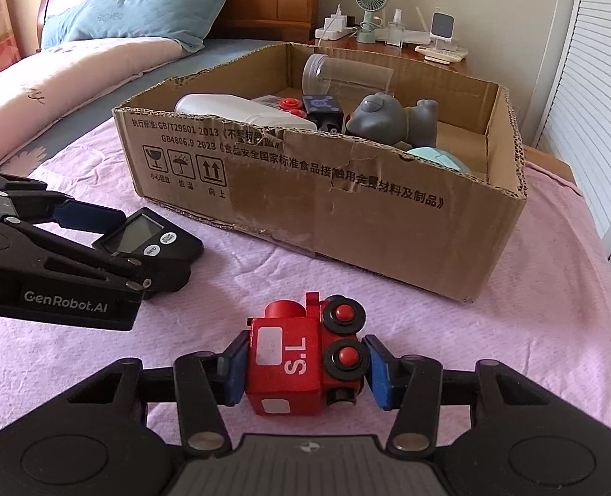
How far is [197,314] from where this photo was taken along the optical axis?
0.178 meters

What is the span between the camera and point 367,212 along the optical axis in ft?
0.545

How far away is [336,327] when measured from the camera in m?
0.130

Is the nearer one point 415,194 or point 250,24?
point 415,194

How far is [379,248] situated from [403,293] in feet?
0.106

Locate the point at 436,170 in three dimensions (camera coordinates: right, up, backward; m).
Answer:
(0.055, 0.033, -0.136)

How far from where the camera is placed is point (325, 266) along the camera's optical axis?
0.661ft

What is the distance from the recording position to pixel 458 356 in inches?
6.32

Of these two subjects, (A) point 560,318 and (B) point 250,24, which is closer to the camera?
(A) point 560,318

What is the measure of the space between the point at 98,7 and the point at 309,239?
53.84 inches

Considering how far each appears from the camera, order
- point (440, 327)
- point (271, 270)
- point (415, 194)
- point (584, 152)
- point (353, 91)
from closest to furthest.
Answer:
point (415, 194) < point (440, 327) < point (271, 270) < point (353, 91) < point (584, 152)

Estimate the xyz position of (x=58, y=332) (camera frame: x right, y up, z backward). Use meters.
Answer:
(-0.147, -0.048, -0.163)

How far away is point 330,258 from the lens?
0.675 feet

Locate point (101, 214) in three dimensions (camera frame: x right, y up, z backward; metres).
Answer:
(-0.136, 0.024, -0.202)

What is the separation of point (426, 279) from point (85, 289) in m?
0.160

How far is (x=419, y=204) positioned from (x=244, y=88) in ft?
0.820

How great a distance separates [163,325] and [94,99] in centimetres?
75.7

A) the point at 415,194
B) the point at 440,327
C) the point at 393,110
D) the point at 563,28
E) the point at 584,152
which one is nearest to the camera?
the point at 415,194

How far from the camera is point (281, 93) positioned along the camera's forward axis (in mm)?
376

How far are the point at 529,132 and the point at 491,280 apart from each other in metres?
1.194

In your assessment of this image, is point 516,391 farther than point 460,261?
No

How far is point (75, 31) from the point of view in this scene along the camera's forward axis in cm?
89.6

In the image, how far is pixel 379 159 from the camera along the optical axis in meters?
0.145
